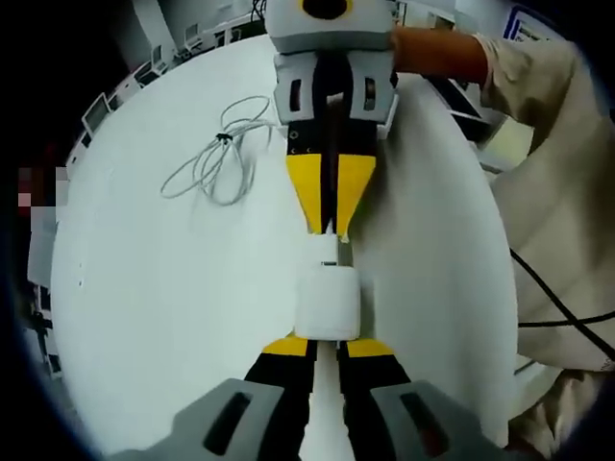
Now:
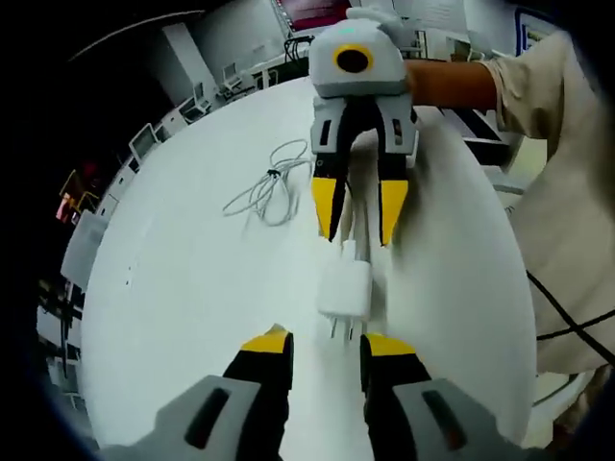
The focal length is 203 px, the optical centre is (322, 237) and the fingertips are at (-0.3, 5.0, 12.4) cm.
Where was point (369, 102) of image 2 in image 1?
[340, 56]
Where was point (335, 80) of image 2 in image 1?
[302, 29]
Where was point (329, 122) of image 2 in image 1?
[298, 82]
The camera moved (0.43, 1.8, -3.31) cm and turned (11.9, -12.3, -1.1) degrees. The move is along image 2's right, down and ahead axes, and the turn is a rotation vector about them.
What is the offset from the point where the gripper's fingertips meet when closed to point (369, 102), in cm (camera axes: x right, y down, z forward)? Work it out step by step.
Match in image 1: (340, 56)
Lens distortion: too large to triangulate
Estimated depth: about 15.7 cm
Right of the camera: about 4.4 cm
Down from the camera: about -12.7 cm
Offset = (right, down, depth) - fingertips = (4.4, -12.7, 15.7) - (-0.3, 5.0, 12.4) = (4.7, -17.7, 3.3) cm
Between the fingers? no
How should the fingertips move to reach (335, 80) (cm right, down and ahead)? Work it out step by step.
Match in image 1: (302, 29)
Lens distortion: too large to triangulate
Estimated depth: about 13.1 cm
Right of the camera: about 1.1 cm
Down from the camera: about -13.0 cm
Offset = (right, down, depth) - fingertips = (1.1, -13.0, 13.1) - (-0.3, 5.0, 12.4) = (1.4, -18.0, 0.7) cm
Between the fingers? no
